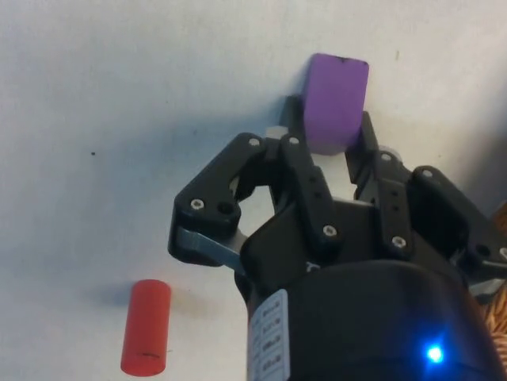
Q1. How wide should I open the fingers to get around the block near x=337, y=104?
A1. 29 mm.

Q2. Along whichever side is longest, how long is the block near x=337, y=104?
A2. 54 mm.

Q3. How far away from the viewer does the block near x=337, y=104 sit?
A3. 239 mm.

